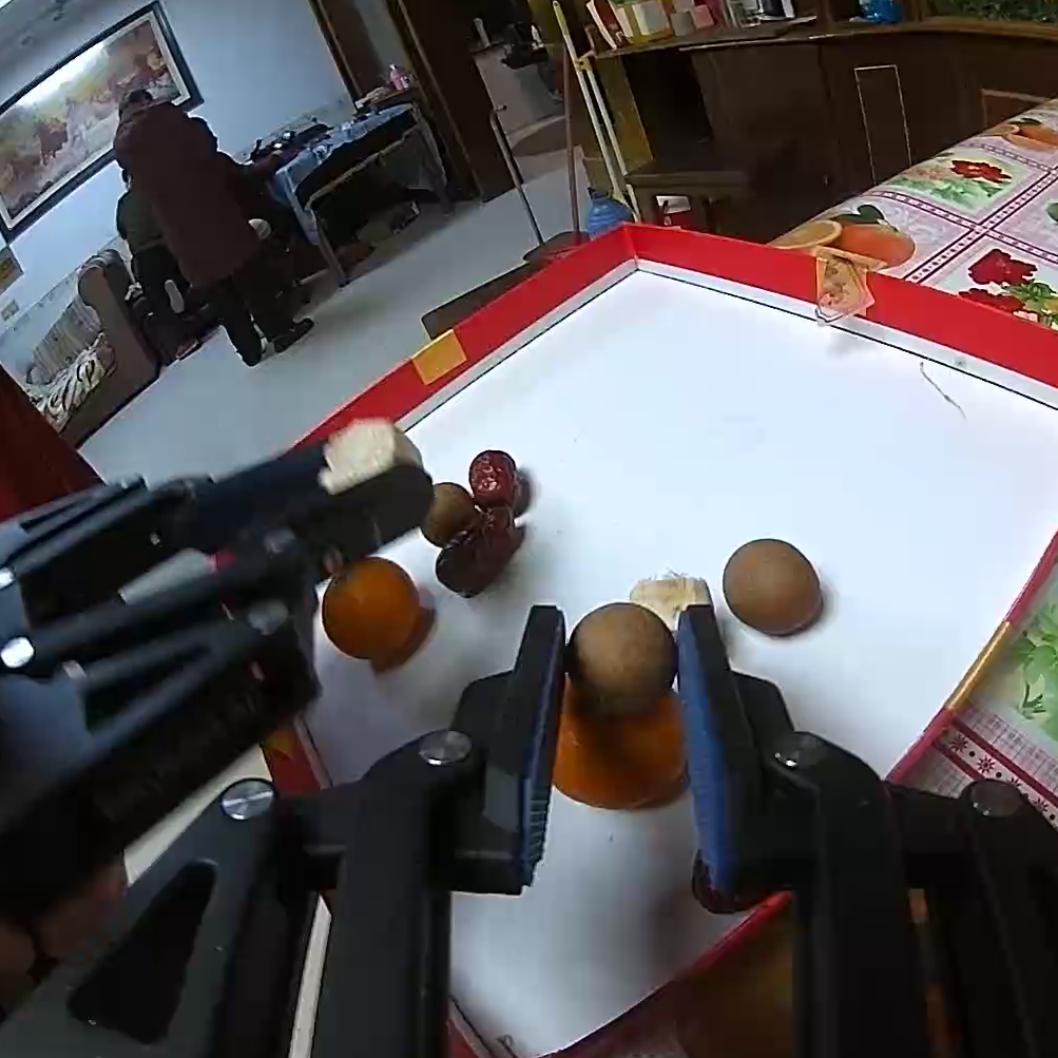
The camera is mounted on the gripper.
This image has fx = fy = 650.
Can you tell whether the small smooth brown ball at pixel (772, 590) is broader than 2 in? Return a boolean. False
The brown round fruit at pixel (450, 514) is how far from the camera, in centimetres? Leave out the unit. 20.2
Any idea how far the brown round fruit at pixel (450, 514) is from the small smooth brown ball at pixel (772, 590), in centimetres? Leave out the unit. 10.4
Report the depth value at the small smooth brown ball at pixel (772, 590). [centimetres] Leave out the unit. 15.1
